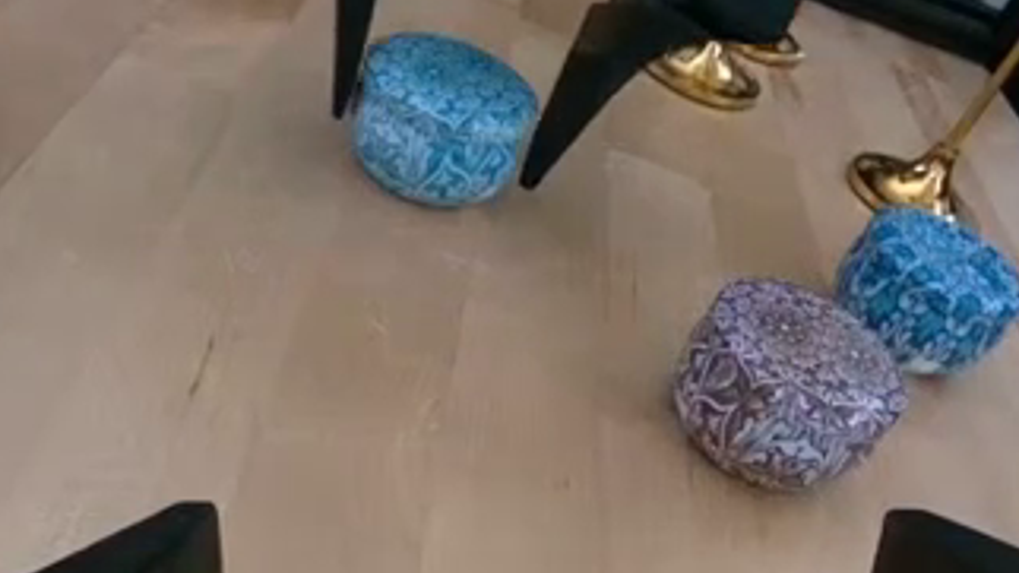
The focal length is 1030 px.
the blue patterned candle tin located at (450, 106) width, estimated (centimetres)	6
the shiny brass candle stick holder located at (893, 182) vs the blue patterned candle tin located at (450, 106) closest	blue patterned candle tin
